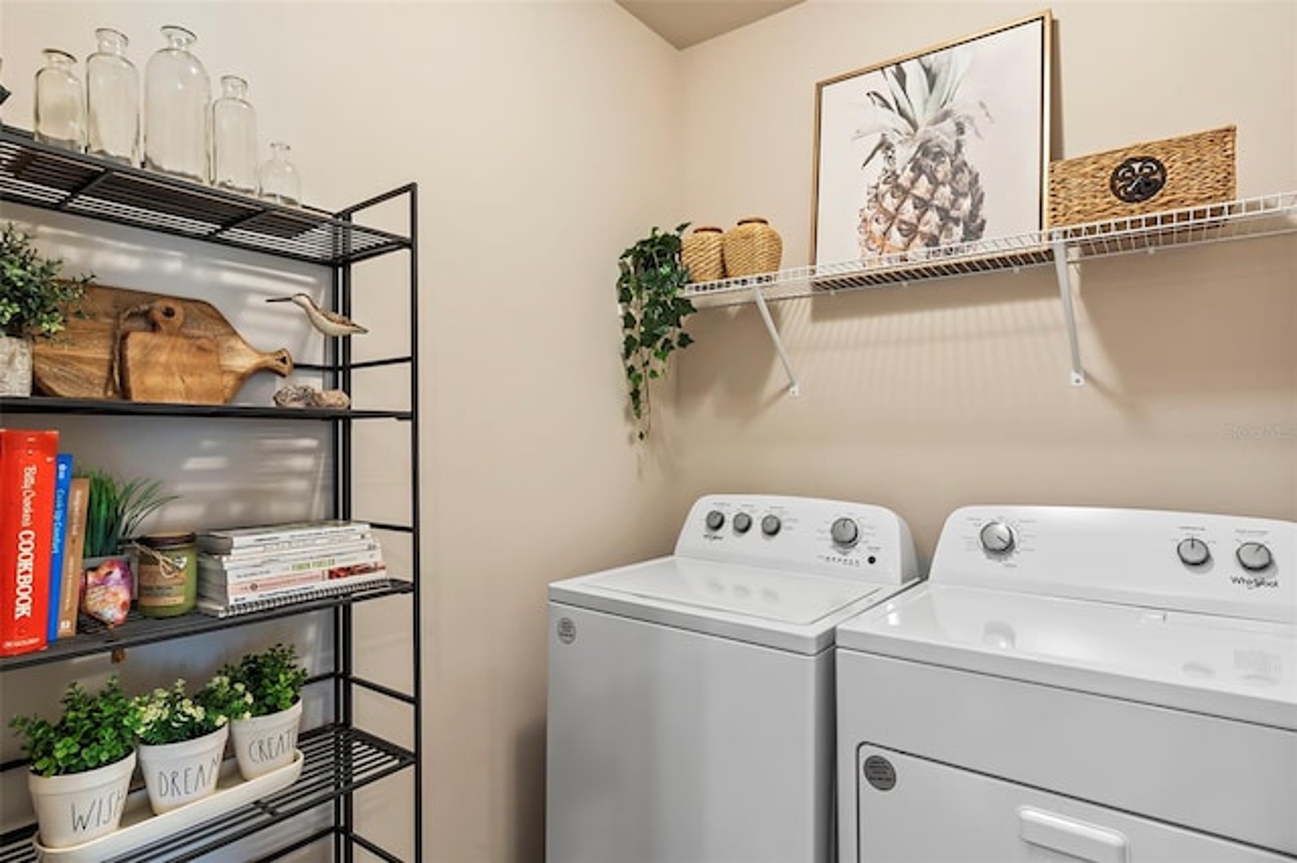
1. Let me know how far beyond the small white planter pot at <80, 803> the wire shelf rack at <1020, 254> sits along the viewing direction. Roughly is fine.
approx. 0.7 m
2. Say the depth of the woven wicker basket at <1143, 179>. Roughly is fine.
approx. 1.5 m
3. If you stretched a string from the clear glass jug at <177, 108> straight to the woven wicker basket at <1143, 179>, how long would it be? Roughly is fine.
approx. 1.5 m
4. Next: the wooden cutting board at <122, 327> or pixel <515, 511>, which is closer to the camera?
the wooden cutting board at <122, 327>
